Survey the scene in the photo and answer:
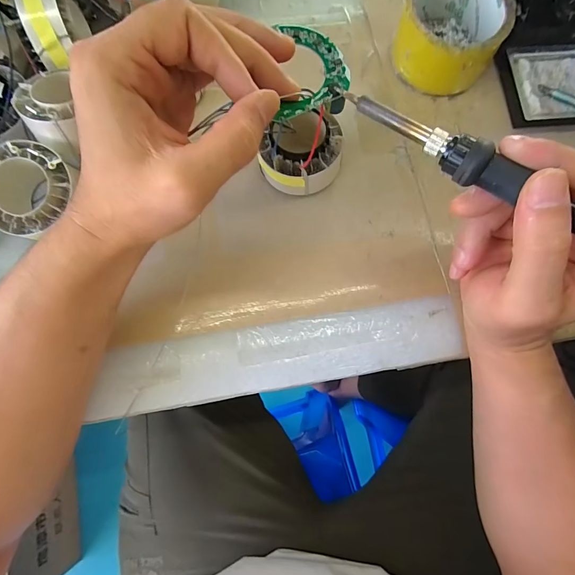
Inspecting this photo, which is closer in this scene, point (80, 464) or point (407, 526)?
point (407, 526)

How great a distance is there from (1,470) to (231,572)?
0.232 m

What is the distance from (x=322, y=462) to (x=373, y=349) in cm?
32.4

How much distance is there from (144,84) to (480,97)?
0.944 ft

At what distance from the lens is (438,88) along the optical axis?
0.298 m

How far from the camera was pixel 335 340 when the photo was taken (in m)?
0.266

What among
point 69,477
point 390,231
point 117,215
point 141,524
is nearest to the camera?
point 117,215

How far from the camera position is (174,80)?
6.88 inches

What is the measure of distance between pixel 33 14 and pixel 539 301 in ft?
1.218

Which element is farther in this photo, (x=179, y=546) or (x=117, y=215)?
(x=179, y=546)

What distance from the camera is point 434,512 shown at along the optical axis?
0.379 meters

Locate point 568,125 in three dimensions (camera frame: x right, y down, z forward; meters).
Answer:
(0.251, -0.144, 0.299)

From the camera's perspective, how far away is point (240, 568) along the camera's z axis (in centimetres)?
32.9

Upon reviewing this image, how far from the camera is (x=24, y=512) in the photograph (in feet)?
0.761

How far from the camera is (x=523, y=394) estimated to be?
0.217m

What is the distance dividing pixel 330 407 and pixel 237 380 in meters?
0.573

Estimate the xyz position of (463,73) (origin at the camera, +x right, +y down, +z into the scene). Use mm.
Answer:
(146, -176, 281)

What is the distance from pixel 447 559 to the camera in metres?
0.353

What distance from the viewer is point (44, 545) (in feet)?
2.629

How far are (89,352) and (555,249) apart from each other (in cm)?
25.1

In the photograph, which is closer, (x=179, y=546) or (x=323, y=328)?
(x=323, y=328)

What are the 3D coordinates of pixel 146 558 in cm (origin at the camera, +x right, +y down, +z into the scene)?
(-15.3, 29.7, 38.4)

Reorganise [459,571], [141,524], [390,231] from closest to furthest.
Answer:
1. [390,231]
2. [459,571]
3. [141,524]
